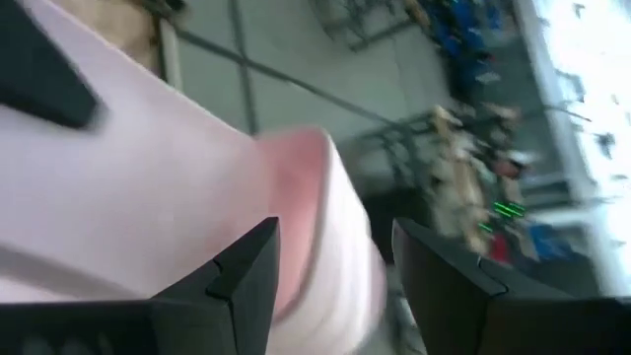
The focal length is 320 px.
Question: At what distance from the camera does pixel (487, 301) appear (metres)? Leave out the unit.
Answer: 0.06

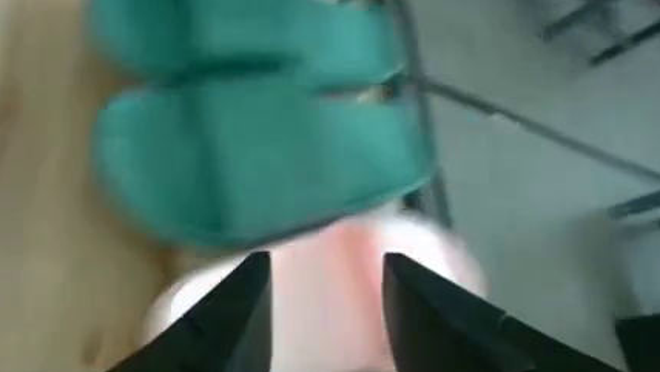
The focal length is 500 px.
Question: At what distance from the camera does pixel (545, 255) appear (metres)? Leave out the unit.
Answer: 2.26

